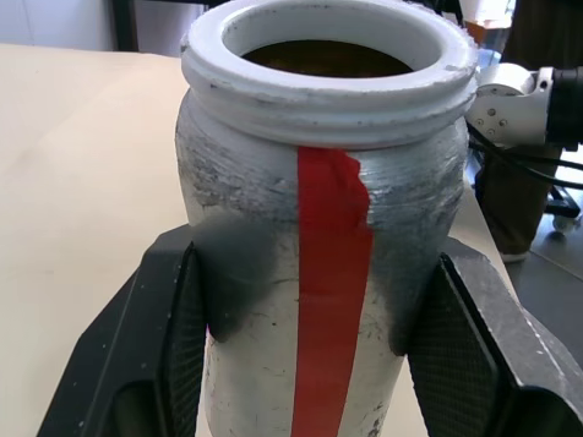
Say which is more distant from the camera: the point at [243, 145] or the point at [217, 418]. Seen from the camera, of the point at [243, 145] and the point at [217, 418] the further one is the point at [217, 418].
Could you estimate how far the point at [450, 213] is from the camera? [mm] The estimated depth of the point at [450, 213] from the camera is 70 millimeters.
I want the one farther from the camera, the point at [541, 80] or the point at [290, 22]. Measured from the camera, the farther of the point at [541, 80] and the point at [290, 22] is the point at [541, 80].
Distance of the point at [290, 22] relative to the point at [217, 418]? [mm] Straight-line distance, the point at [217, 418] to the point at [290, 22]: 80 millimeters.
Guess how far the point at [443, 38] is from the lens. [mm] The point at [443, 38] has a depth from the camera of 69 millimeters.
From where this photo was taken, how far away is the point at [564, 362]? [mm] From the viewpoint of this photo, the point at [564, 362] is 62 millimeters away.
